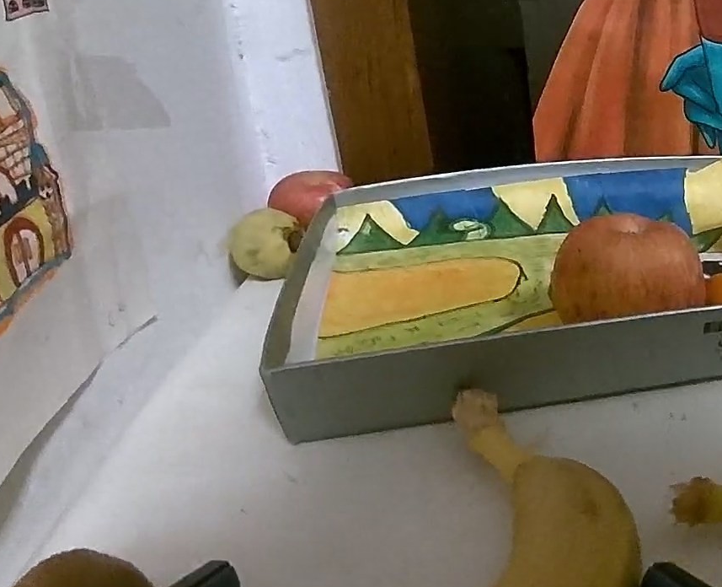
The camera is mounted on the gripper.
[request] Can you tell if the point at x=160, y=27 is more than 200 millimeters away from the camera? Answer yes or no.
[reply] yes
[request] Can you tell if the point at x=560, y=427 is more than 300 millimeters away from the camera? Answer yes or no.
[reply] no
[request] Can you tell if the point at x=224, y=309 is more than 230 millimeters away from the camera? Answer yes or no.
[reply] yes
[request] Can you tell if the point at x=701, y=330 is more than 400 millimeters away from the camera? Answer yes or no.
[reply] no
